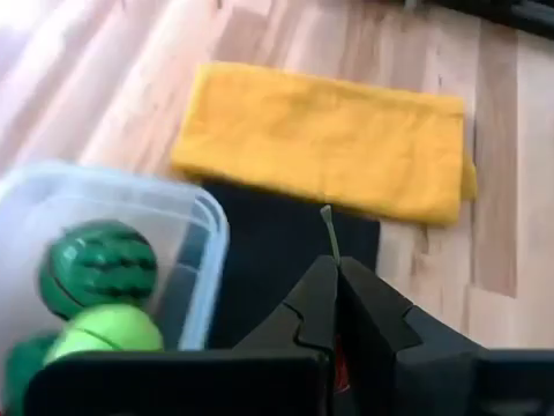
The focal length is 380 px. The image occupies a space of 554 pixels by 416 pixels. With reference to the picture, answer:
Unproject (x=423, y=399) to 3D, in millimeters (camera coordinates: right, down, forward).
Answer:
(20, 26, 48)

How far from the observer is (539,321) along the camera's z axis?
0.267m

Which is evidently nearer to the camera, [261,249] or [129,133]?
[261,249]

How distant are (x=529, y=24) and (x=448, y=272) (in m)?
0.307

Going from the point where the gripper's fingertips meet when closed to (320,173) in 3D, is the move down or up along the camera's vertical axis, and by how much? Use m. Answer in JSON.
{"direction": "up", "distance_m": 0.047}

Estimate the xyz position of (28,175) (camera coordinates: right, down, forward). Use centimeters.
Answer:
(-12.9, -1.7, 20.6)

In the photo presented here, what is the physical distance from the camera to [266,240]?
27.4cm

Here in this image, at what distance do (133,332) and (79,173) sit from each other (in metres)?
0.087

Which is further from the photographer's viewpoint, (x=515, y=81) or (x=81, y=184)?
(x=515, y=81)

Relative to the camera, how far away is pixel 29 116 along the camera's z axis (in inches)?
12.23

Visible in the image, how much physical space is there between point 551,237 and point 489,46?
215mm

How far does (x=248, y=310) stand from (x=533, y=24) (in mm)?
423

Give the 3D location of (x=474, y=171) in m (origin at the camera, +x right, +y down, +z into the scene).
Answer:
(0.174, -0.032, 0.315)

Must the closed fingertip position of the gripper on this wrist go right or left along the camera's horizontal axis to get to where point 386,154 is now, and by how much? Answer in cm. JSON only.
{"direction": "right", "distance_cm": 7.3}

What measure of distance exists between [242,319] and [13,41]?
0.309m

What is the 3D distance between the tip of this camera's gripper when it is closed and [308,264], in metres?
0.159

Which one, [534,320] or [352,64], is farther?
[352,64]

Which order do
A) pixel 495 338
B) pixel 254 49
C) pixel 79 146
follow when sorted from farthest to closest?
pixel 254 49, pixel 79 146, pixel 495 338

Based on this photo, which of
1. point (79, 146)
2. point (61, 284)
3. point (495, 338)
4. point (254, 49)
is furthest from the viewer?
point (254, 49)

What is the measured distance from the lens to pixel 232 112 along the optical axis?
32.1 cm

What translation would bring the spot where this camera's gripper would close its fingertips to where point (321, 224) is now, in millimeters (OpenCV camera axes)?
(14, -8, 169)

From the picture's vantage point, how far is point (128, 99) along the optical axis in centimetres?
32.3

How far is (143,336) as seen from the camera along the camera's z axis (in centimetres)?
18.4

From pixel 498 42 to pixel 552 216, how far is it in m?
0.204

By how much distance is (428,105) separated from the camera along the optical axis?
325mm

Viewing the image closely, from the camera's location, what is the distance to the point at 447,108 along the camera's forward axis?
32.2cm

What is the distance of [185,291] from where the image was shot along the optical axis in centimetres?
25.9
